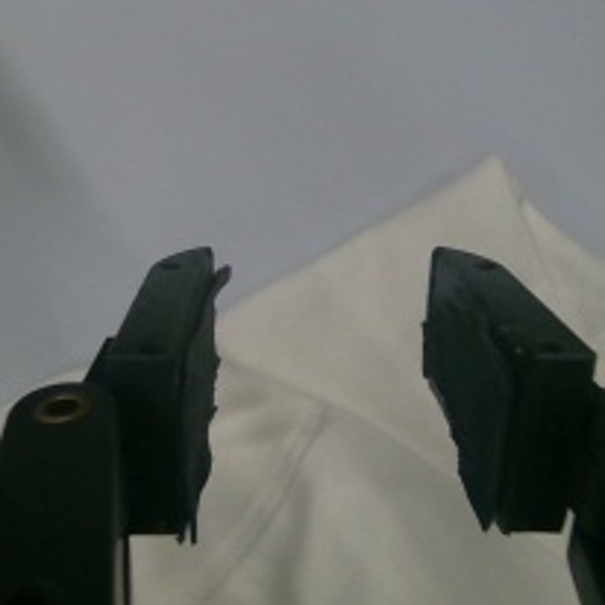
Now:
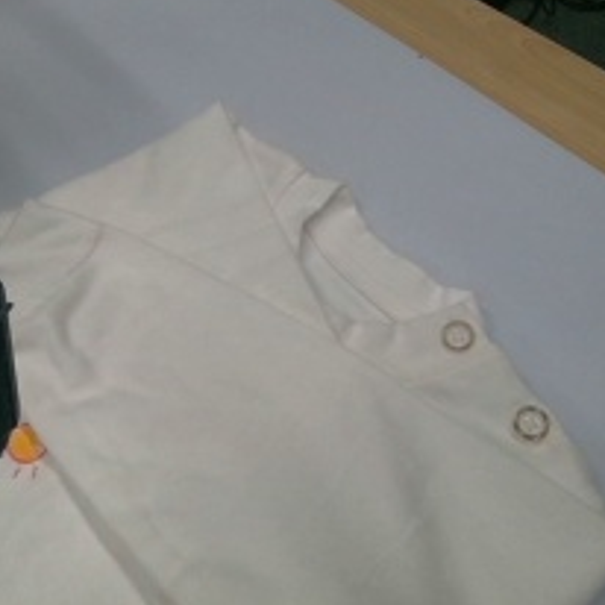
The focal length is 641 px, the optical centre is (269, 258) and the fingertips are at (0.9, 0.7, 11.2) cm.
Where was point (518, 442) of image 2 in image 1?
out of view
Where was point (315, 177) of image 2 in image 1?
out of view
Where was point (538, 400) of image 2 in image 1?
out of view
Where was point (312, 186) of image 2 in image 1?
out of view
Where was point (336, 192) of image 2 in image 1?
out of view
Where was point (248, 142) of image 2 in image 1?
[543, 234]
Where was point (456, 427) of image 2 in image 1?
out of view
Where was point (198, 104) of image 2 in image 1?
[458, 154]
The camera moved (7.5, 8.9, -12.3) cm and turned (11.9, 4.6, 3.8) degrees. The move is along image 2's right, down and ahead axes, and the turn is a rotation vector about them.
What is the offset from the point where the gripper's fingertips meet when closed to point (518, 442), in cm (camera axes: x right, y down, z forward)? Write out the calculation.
In image 1: out of view, so can't triangulate
Depth ≈ 22.0 cm
Right of the camera = (x - centre x) × depth / focal length = (518 - 269) × 22.0 / 641 = 8.5 cm
Down from the camera = (y - centre y) × depth / focal length = (442 - 258) × 22.0 / 641 = 6.3 cm
From the fingertips = (right, down, depth) - fingertips = (8.5, 6.3, 22.0) - (0.9, 0.7, 11.2) = (7.6, 5.6, 10.8) cm
Between the fingers? no
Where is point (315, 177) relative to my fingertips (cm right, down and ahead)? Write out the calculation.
In image 1: out of view, so can't triangulate
Depth ≈ 29.9 cm
Right of the camera = (x - centre x) × depth / focal length = (315 - 269) × 29.9 / 641 = 2.1 cm
Down from the camera = (y - centre y) × depth / focal length = (177 - 258) × 29.9 / 641 = -3.8 cm
From the fingertips = (right, down, depth) - fingertips = (2.1, -3.8, 29.9) - (0.9, 0.7, 11.2) = (1.2, -4.5, 18.7) cm
Between the fingers? no
